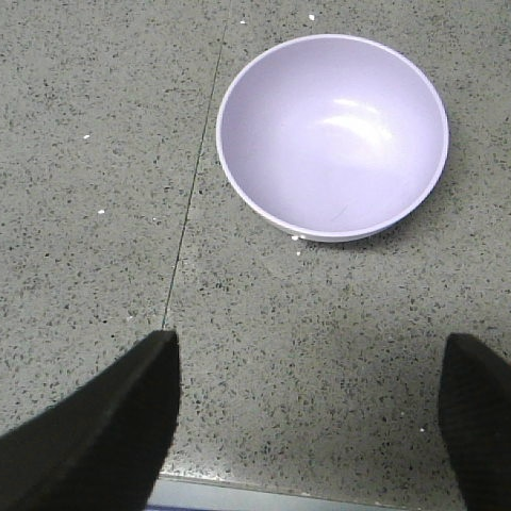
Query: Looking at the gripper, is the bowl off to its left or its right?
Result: right
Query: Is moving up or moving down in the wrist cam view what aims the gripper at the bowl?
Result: up
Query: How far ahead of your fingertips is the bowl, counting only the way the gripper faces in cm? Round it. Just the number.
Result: 26
